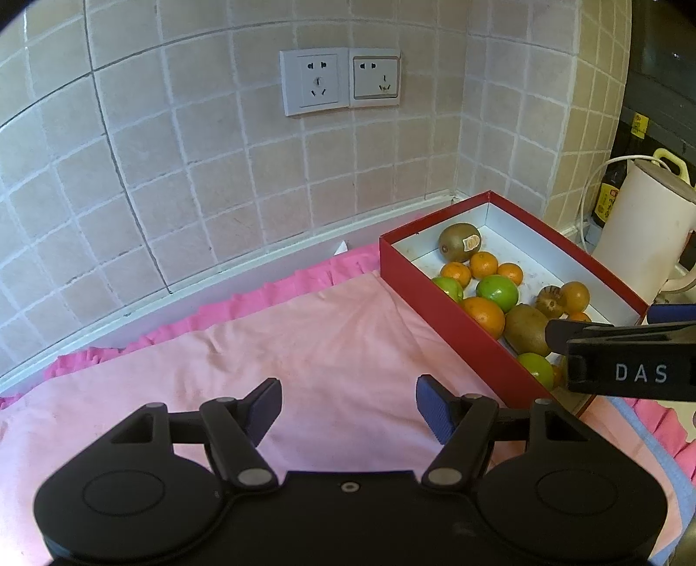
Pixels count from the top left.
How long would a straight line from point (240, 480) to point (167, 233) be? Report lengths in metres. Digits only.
0.381
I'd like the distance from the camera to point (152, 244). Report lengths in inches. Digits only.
13.8
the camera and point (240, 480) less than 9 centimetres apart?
Yes.
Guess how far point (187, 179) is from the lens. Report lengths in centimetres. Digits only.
32.7
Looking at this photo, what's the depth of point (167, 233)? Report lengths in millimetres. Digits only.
354
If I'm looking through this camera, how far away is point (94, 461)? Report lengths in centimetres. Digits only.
5.1
